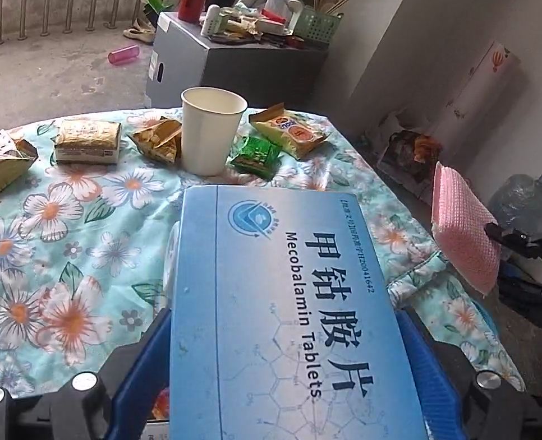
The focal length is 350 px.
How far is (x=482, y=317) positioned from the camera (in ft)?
1.333

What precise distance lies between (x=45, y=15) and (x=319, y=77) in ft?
5.505

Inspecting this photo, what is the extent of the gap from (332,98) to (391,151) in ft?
1.152

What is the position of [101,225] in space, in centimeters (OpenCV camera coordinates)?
(-15.9, 0.4, 29.6)

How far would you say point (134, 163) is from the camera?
366 mm

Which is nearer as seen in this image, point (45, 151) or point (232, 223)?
point (232, 223)

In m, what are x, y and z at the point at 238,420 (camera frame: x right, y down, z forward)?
(-0.009, 0.050, 0.076)

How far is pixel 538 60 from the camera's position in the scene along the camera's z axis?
3.770ft

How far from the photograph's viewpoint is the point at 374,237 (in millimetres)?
415

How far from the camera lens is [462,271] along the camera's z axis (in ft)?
0.911

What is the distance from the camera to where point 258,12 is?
112.0 centimetres

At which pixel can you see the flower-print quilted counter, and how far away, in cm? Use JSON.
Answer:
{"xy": [23, 261], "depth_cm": 24.5}

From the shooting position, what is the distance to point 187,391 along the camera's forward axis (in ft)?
0.262

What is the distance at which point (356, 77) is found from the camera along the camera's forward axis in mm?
1331

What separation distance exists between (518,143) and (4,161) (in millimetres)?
1889

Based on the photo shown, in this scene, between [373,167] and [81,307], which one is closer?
[81,307]

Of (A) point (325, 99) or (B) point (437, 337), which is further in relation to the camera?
(A) point (325, 99)
